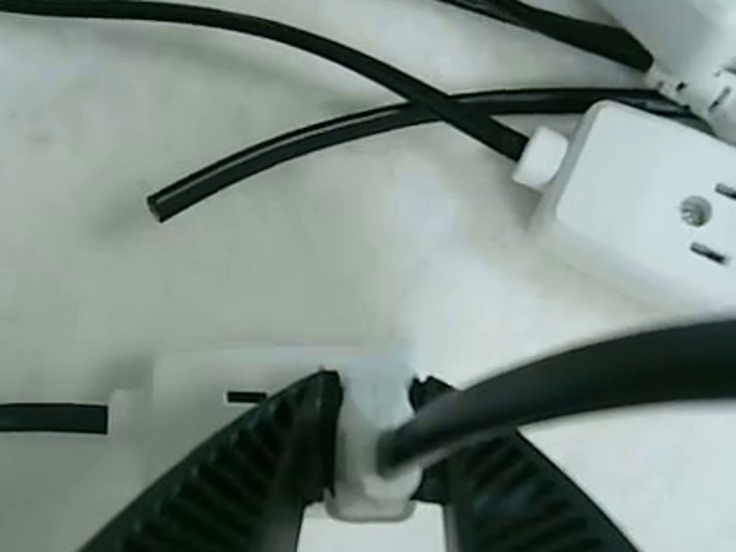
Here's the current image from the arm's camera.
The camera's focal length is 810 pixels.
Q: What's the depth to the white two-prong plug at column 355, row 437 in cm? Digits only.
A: 12.1
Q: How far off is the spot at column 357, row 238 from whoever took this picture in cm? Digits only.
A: 15.7
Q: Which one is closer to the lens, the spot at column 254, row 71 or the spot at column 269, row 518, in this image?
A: spot at column 269, row 518
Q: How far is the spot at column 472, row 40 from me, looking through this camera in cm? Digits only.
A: 16.1
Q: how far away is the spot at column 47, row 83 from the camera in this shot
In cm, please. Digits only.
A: 15.7
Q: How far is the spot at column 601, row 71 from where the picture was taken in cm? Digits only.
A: 16.1
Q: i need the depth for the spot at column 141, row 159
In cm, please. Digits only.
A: 15.7
